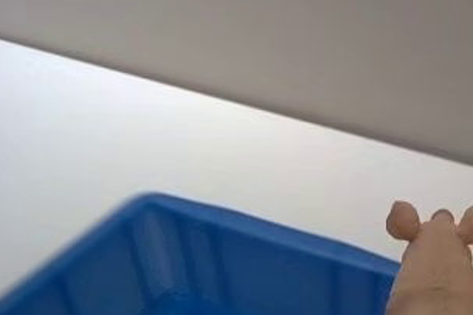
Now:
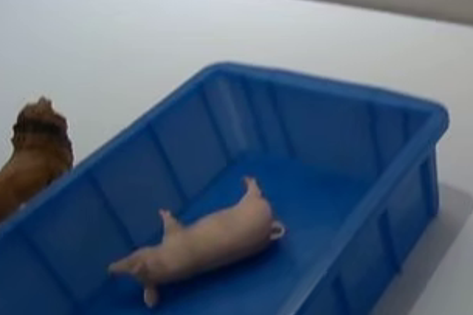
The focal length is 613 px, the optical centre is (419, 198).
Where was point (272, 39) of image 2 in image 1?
[203, 146]
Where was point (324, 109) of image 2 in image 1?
[277, 261]
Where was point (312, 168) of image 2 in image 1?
out of view
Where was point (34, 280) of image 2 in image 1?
out of view
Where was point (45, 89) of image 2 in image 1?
out of view
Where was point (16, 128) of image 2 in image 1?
out of view
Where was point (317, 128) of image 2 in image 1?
[263, 278]
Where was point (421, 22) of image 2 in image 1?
[370, 142]
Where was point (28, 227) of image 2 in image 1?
out of view
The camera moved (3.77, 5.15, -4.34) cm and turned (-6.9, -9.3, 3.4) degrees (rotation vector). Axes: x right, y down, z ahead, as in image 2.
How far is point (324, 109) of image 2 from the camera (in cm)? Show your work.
In image 1: (277, 261)
Lens distortion: small
Corrected for the turn = (277, 261) rotated by (6.9, 9.3, -3.4) degrees = (381, 191)
Parallax in y = 191 − 109 = 82 px
Pixels from centre = 191 − 198 = -7 px
Depth = (focal length × move down − pixels from centre × move ahead) ÷ parallax = (613 × 5.15 − (-7) × (-4.34)) ÷ 82 = (3156.95 − 30.38) ÷ 82 = 3126.57 ÷ 82 = 38.1 cm
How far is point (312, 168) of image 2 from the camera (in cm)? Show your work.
In image 1: out of view, so can't triangulate
Depth by eye ≈ 42.0 cm
